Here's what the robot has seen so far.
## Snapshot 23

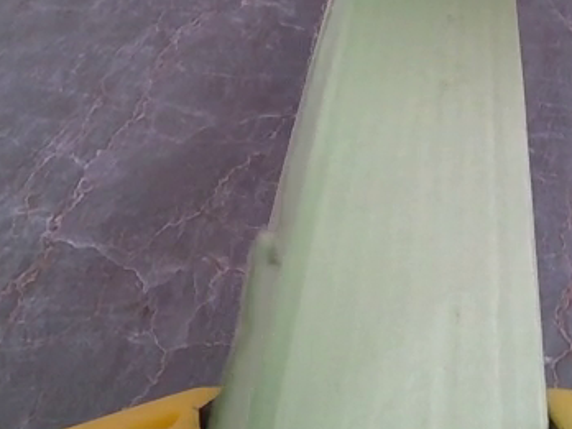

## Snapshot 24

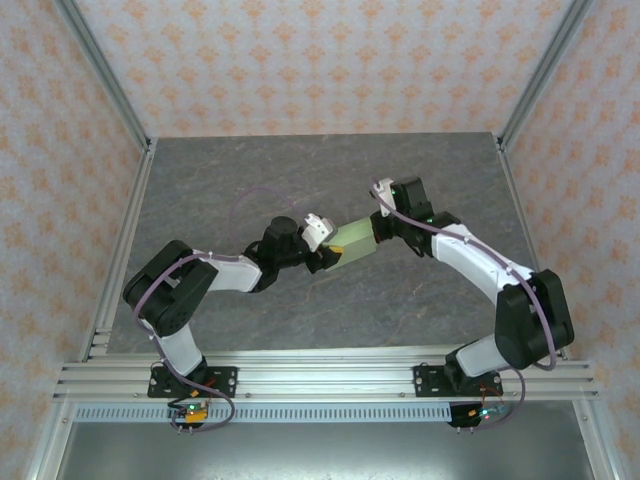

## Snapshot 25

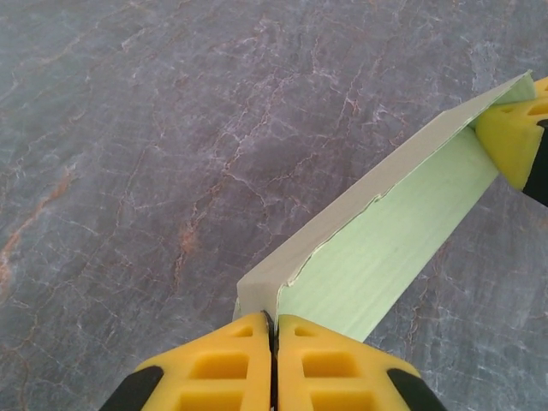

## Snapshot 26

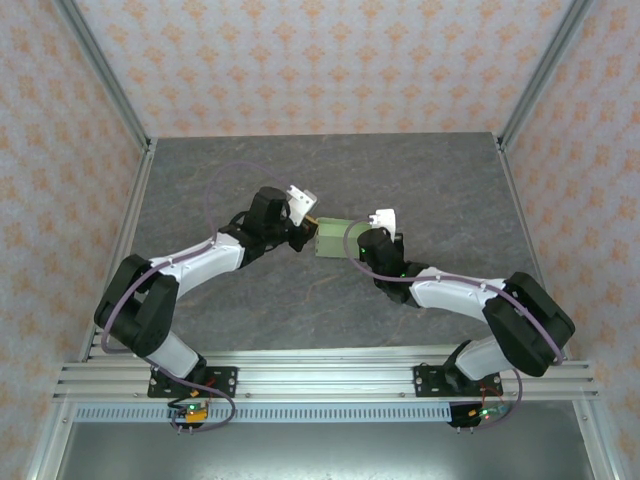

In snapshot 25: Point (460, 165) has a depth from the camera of 0.16 meters.
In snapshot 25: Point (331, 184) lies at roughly 0.27 meters from the camera.
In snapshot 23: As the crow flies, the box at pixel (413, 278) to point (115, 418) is 0.04 meters.
